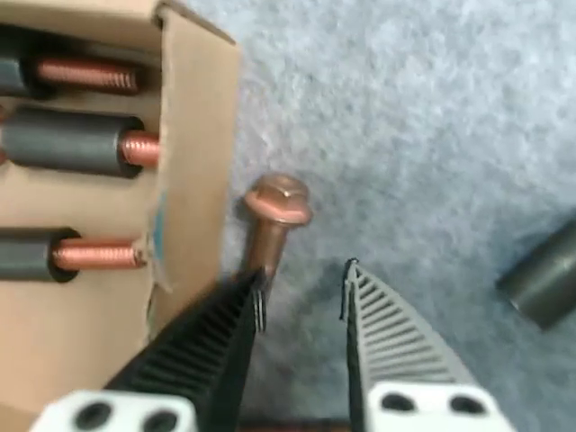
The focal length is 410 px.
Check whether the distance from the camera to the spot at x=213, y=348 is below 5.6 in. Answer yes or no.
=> yes
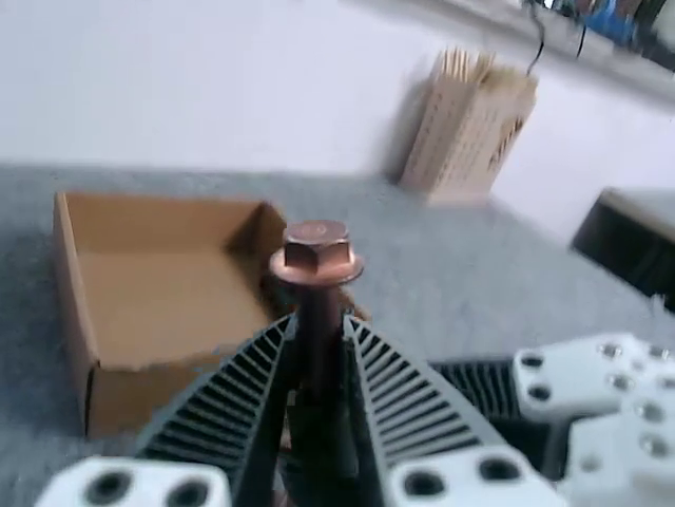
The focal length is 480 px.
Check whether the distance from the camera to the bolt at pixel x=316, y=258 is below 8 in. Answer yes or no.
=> yes
